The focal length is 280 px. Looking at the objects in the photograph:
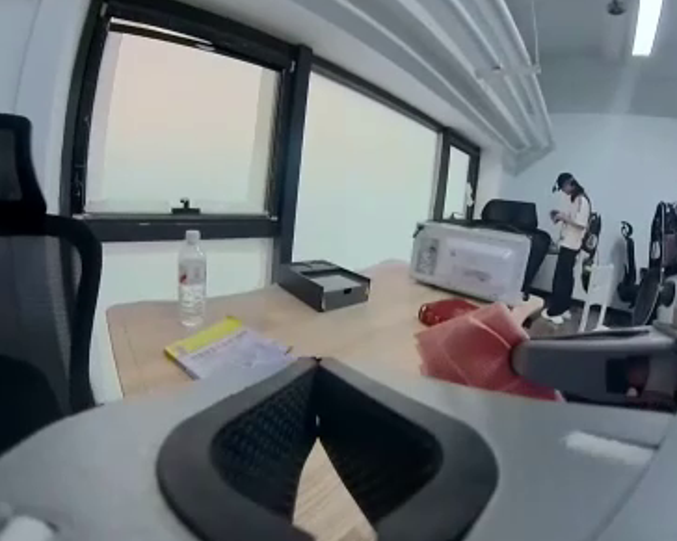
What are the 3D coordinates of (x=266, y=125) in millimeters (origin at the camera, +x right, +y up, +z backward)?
(-334, 676, -1173)

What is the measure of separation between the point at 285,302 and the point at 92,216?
73.9 cm

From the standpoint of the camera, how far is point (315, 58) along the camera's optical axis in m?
1.174

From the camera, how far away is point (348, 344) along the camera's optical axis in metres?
0.663

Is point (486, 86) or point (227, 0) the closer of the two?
point (227, 0)

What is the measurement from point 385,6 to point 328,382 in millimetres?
1615

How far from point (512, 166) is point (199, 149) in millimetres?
3919

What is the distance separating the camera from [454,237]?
103.9 cm

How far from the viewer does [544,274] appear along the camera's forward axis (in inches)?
127.91

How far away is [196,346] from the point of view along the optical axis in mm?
536

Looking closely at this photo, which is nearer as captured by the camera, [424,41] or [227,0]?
[227,0]

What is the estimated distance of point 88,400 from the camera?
0.391 meters

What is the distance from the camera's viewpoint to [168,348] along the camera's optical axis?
512 millimetres

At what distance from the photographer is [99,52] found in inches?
22.31

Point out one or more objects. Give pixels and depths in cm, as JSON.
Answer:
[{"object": "cloth", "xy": [480, 350], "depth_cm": 19.0}]

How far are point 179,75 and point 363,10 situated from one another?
2.899ft

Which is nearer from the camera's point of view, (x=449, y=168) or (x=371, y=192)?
(x=371, y=192)

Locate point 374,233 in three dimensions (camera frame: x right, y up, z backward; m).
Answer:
(0.254, 0.256, -1.940)
